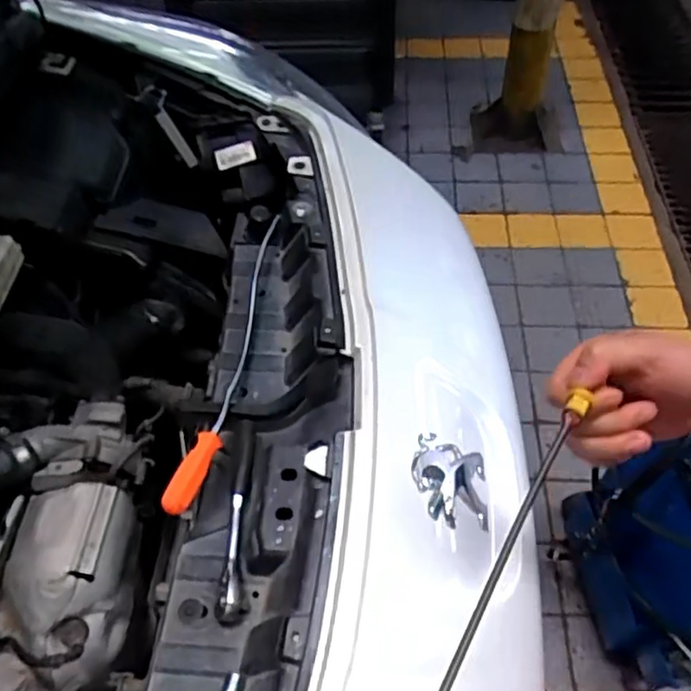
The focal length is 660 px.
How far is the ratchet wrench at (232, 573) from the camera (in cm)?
64.6
